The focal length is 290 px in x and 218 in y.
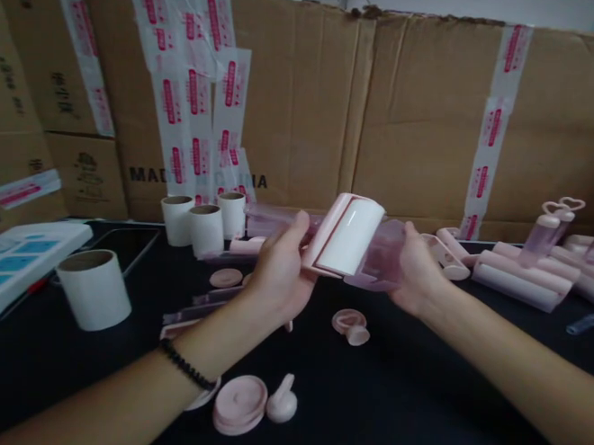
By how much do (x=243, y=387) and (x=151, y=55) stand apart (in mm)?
541

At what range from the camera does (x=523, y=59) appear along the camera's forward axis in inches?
13.91

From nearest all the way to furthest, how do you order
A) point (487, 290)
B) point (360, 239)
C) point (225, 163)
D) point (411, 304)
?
point (411, 304) < point (360, 239) < point (487, 290) < point (225, 163)

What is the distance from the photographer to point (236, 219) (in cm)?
52.1

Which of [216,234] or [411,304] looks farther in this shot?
[216,234]

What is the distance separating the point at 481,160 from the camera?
0.473 m

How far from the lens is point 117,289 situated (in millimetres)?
360

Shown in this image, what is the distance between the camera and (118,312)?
1.209ft

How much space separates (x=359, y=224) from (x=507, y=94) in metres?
0.401

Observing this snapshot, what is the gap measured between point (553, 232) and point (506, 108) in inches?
11.18

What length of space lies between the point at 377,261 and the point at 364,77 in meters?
0.365

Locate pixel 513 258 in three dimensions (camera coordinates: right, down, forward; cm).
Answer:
(32.2, 7.4, 40.3)

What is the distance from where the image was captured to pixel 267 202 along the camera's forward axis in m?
0.569

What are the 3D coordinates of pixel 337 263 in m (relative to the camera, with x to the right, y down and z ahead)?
(0.043, 0.054, 0.309)

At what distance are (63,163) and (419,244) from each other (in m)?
0.593

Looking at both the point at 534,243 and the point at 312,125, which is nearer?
the point at 534,243

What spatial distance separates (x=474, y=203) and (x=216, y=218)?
46.9cm

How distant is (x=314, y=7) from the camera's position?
0.352 meters

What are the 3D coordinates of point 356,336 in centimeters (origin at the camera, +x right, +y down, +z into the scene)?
(6.5, 15.8, 33.3)

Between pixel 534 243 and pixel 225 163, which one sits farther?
pixel 225 163

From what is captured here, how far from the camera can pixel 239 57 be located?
407mm

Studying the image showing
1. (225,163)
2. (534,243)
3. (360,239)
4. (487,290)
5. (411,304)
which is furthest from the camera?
(225,163)

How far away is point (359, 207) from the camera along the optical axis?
0.323 metres
